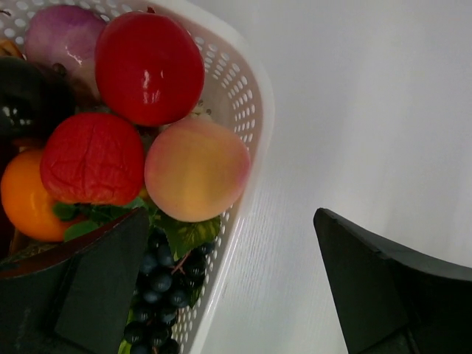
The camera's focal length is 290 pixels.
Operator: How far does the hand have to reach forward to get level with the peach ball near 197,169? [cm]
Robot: Approx. 5 centimetres.
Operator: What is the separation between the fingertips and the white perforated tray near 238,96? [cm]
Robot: Approx. 15 centimetres.
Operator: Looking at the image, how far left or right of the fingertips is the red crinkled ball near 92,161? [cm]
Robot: Left: 9 centimetres.
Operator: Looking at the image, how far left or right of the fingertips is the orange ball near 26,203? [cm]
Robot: Left: 16 centimetres.
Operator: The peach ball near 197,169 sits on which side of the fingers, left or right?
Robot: Left.
